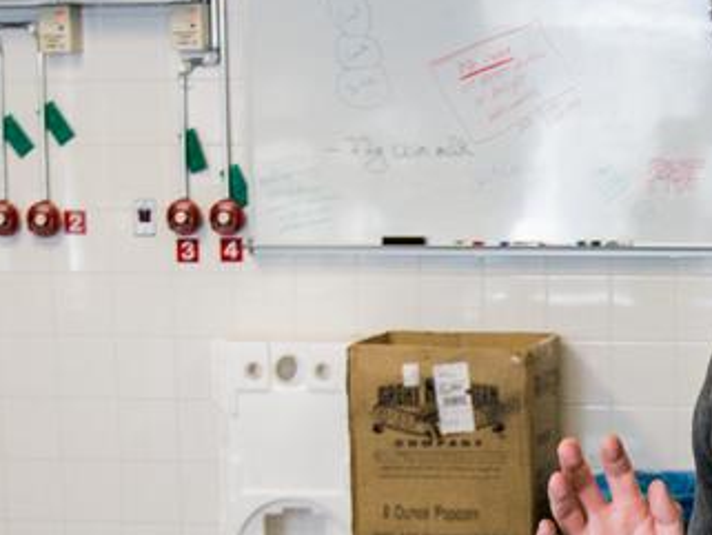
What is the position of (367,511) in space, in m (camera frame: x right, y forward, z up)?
(0.03, 4.89, -0.64)

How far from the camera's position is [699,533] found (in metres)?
1.67

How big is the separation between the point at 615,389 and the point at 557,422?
0.20 m

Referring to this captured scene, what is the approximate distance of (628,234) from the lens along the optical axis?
5.23 m

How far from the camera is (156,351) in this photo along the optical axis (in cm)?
569

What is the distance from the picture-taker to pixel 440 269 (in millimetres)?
5426

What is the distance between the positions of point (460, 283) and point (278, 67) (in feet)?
2.62

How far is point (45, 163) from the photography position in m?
5.74

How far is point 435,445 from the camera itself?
4.84 meters

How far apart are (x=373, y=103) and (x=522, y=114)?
424 mm

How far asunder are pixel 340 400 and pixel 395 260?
468 millimetres

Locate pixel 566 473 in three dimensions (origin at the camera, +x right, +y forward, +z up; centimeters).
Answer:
(17, 151, -17)

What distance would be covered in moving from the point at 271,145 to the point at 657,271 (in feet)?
3.81

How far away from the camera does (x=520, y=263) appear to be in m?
5.37

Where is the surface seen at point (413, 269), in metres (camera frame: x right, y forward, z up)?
(0.17, 5.44, -0.01)

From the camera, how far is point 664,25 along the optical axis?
203 inches

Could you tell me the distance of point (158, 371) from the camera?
5.69 meters

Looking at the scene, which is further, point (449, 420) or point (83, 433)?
point (83, 433)

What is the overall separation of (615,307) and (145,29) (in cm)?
159
